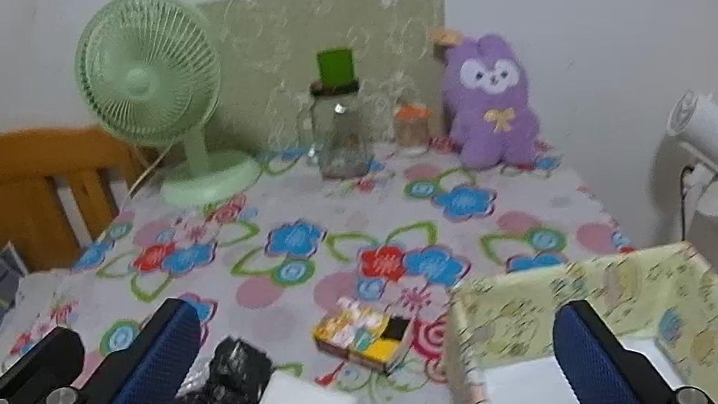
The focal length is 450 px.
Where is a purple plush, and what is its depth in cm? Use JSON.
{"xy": [486, 82], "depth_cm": 64.2}
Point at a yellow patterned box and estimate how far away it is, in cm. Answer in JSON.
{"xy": [666, 295], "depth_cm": 29.6}
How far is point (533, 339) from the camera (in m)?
0.303
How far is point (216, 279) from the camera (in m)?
0.470
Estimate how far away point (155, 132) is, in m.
0.555
